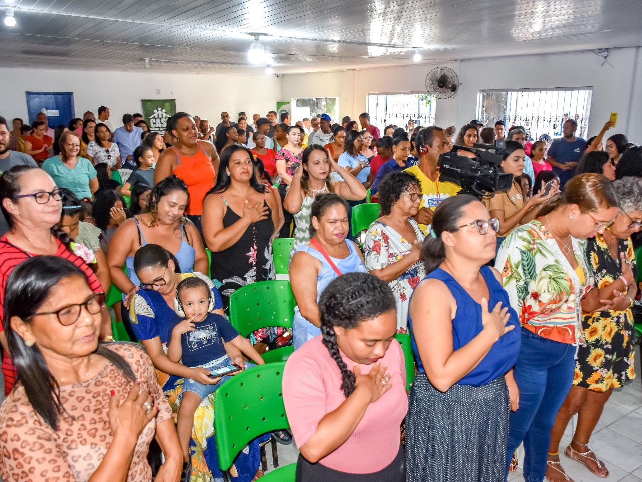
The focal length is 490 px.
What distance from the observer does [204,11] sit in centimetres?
551

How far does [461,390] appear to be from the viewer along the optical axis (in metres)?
1.74

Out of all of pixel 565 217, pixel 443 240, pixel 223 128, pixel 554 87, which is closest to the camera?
pixel 443 240

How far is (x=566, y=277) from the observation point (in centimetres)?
216

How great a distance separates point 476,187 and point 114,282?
2.25 m

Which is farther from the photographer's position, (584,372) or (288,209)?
(288,209)

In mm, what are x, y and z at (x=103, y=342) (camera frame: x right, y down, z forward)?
(-713, 334, 1597)

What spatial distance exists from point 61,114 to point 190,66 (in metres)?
4.35

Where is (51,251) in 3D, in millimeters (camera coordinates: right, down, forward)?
(-1177, 44, 2135)

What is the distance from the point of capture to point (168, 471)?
5.03 ft

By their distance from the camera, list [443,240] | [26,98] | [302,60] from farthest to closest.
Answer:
[26,98] > [302,60] > [443,240]

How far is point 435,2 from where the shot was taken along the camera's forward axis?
15.8 ft

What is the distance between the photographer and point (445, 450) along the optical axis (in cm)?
176

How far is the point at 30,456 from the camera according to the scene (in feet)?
3.84

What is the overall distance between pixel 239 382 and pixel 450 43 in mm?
7666

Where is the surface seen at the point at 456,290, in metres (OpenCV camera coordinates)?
(0.48, 0.18, 1.72)

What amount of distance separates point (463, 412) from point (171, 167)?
115 inches

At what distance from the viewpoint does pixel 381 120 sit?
14.6 metres

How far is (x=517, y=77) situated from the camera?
10272 millimetres

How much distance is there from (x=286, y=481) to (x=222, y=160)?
217 centimetres

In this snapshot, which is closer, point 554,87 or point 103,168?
point 103,168

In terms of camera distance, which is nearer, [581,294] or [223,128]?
[581,294]

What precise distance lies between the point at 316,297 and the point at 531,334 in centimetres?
102
